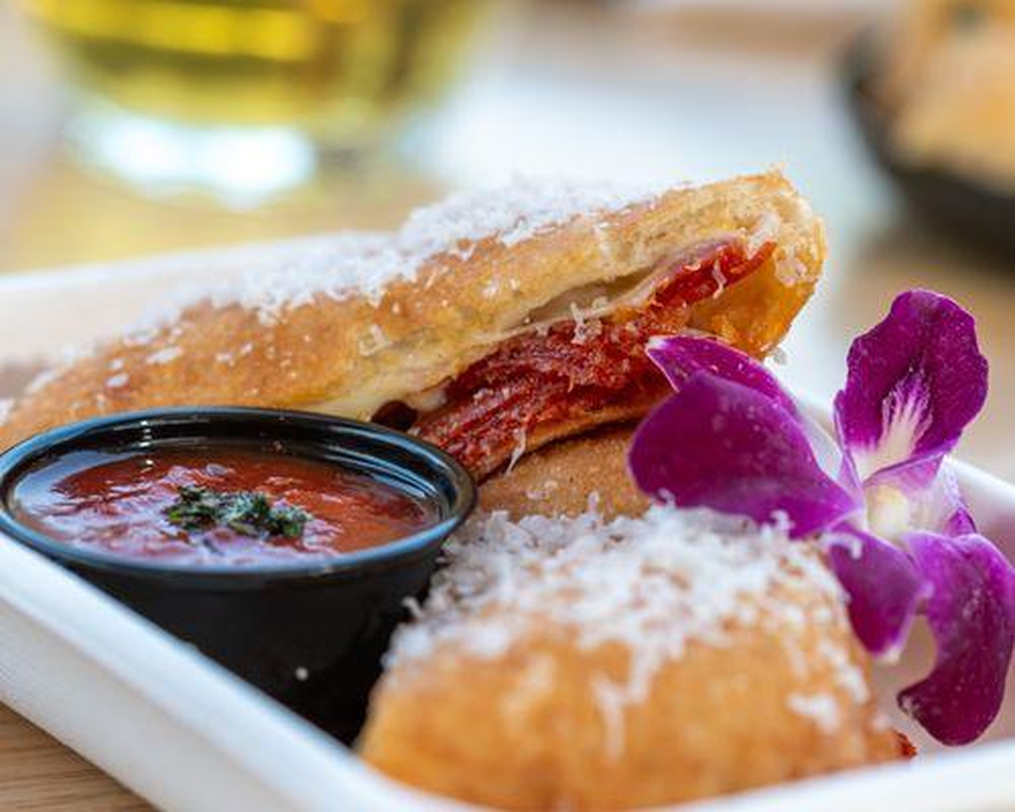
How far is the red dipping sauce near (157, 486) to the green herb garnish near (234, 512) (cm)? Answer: 1.8
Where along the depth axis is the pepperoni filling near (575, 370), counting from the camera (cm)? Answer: 41.5
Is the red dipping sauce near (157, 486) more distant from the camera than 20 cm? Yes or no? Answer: Yes
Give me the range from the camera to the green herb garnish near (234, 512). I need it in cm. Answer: 37.8
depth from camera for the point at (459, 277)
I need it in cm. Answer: 41.9
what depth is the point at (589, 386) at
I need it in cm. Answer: 41.8
